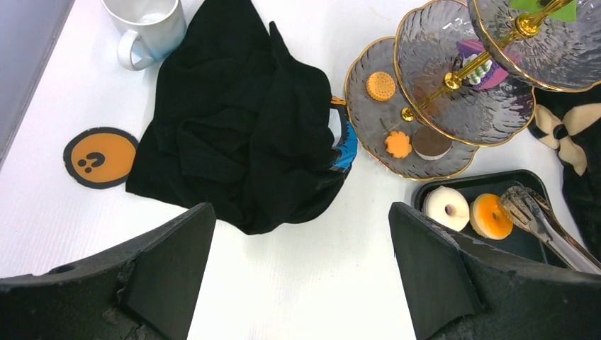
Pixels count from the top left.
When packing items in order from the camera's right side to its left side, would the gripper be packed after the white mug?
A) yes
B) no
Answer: B) no
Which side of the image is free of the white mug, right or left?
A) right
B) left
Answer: A) right
